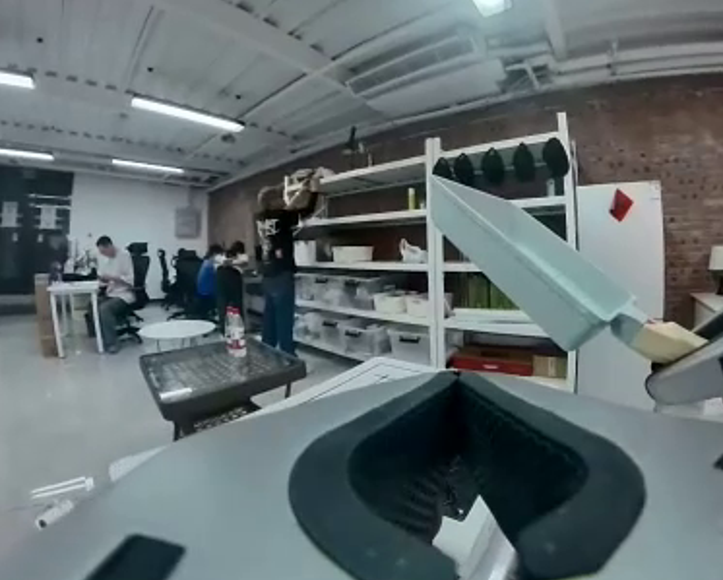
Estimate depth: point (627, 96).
Close to 1.34 m.

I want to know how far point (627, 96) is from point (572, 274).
That's roughly 2.59 m.

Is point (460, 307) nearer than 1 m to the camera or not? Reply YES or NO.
NO

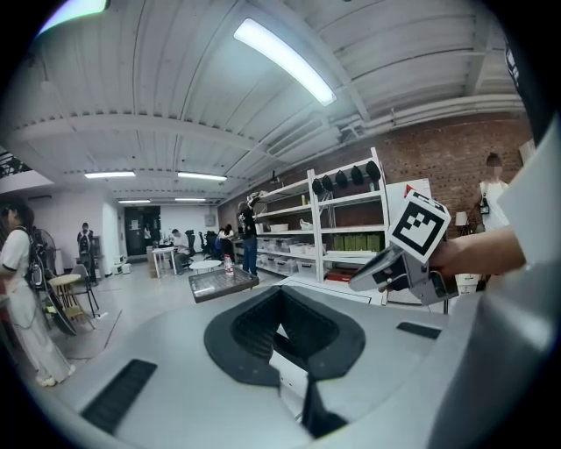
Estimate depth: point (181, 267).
Close to 3.37 m.

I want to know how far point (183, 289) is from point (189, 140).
That's roughly 3.08 m.

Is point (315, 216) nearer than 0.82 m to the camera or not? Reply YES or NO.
NO

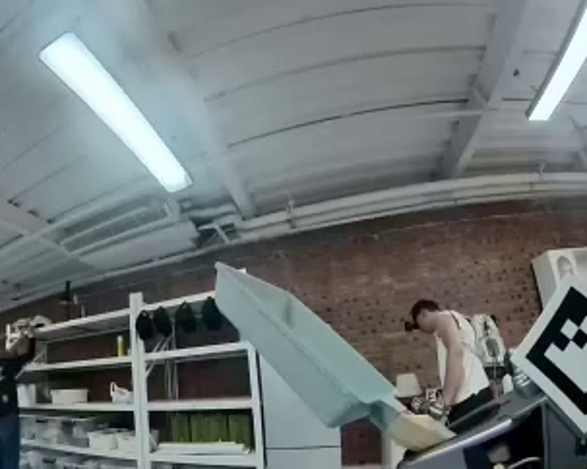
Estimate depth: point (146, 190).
Close to 2.46 m.

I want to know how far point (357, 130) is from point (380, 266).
That's roughly 1.18 m.

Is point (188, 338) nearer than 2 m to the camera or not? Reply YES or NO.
NO

